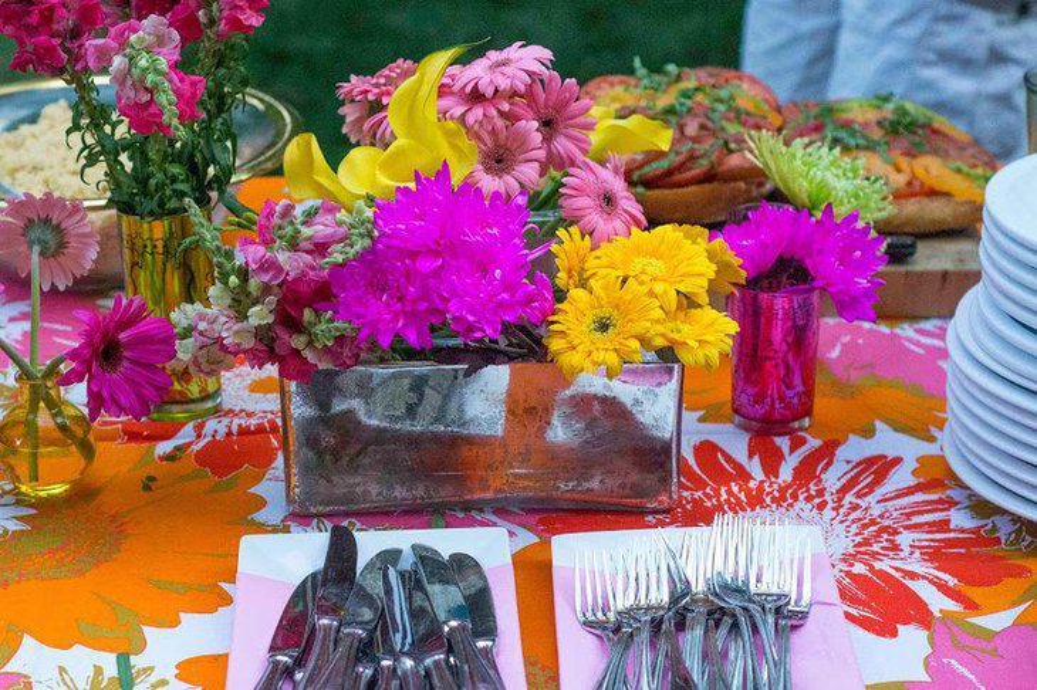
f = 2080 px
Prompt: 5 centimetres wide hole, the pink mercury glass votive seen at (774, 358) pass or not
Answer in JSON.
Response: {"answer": false}

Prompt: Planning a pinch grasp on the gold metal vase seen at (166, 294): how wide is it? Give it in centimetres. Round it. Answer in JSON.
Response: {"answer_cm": 6}

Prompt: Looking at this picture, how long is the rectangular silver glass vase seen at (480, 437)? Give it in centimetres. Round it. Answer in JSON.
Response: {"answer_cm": 26}

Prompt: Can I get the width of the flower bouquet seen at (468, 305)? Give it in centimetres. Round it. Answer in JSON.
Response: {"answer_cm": 34}

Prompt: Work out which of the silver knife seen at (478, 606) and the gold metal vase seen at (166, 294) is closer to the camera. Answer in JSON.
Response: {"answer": "silver knife"}

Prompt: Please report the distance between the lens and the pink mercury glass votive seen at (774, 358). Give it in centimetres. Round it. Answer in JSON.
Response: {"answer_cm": 150}

